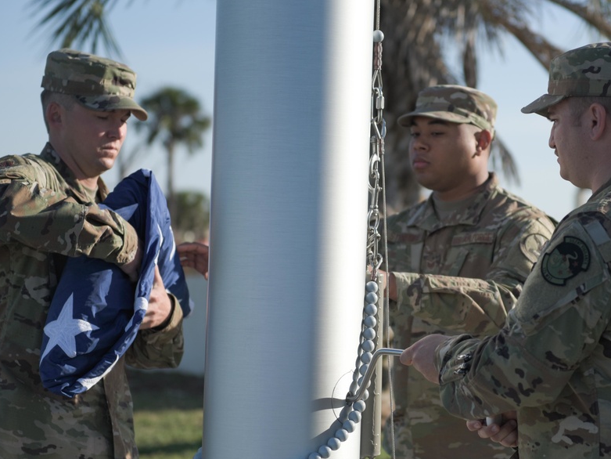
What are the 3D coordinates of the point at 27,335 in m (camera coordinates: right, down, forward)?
(-0.89, 0.34, 2.62)

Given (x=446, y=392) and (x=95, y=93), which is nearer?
(x=446, y=392)

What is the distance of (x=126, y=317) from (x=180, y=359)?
1.89 ft

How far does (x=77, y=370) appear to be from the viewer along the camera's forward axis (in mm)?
2500

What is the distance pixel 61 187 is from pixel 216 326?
1259 mm

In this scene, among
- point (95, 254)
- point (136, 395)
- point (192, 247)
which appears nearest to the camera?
point (95, 254)

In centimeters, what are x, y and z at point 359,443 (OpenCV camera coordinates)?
(13, 50, 190)

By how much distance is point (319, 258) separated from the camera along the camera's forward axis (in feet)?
5.57

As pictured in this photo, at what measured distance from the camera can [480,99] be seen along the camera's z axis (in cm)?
372

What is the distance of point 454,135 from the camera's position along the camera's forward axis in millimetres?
3602

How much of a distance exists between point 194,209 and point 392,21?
34069 millimetres

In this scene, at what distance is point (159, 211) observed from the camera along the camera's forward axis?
2838 mm

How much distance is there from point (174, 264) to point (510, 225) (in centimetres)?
139

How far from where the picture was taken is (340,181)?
5.67ft

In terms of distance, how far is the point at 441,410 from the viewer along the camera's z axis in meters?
3.39

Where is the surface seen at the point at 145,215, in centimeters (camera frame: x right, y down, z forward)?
(-54, -5, 278)

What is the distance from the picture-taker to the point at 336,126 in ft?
5.65

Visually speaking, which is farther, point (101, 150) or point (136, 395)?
point (136, 395)

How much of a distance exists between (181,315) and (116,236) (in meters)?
0.55

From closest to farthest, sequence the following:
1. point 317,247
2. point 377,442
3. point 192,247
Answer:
point 317,247
point 377,442
point 192,247

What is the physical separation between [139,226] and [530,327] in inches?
57.8

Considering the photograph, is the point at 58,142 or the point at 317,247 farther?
the point at 58,142

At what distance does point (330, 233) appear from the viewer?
5.60ft
